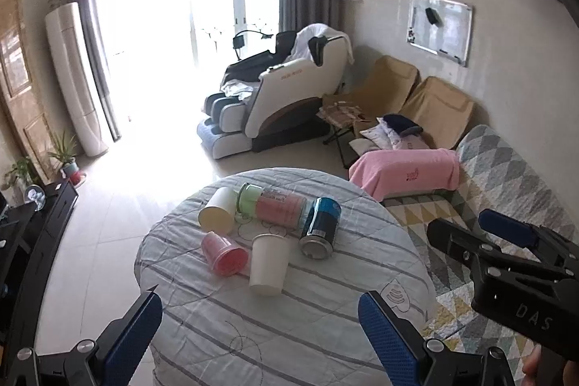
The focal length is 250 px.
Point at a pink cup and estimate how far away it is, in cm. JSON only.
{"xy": [223, 254], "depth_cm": 39.5}
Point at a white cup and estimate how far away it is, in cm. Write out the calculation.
Location: (269, 264)
Edge pixels: (263, 295), (273, 234)
Span in pixels = √((273 - 263)² + (295 - 234)²) = 62 px
Actual span ≈ 9.9 cm
Distance = focal length · actual span / span in pixels = 250 · 9.9 / 62 = 39.9 cm
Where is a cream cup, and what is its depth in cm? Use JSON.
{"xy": [219, 210], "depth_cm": 45.9}
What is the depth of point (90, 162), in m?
2.110
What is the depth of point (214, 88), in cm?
256.9
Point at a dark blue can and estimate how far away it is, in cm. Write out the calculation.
Location: (320, 227)
Edge pixels: (304, 225), (336, 231)
Span in pixels = √((336 - 304)² + (231 - 225)²) = 33 px
Actual span ≈ 5.9 cm
Distance = focal length · actual span / span in pixels = 250 · 5.9 / 33 = 44.7 cm
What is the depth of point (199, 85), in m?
2.514
